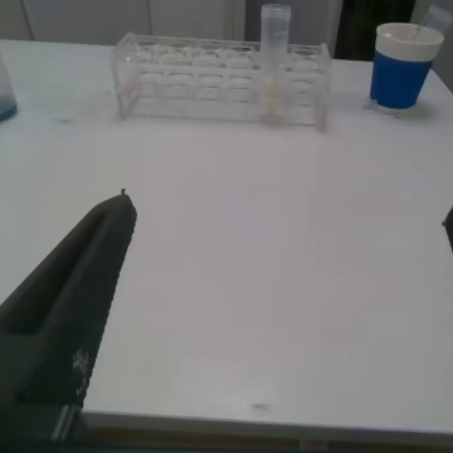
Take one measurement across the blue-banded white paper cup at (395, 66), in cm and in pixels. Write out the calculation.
Real size ≈ 6.2 cm
Endpoints: (374, 64), (428, 70)
Size in pixels = √((428 - 374)² + (70 - 64)²) = 54 px
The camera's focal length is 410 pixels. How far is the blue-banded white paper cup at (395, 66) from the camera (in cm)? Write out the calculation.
Distance from the camera = focal length × real size / size in pixels = 410 × 6.2 / 54 = 47.1 cm
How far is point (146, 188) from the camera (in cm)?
37.7
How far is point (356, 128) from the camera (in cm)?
48.1
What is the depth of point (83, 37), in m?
1.333
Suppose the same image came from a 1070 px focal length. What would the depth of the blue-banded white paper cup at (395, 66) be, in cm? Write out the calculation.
Distance from the camera = focal length × real size / size in pixels = 1070 × 6.2 / 54 = 122.9 cm
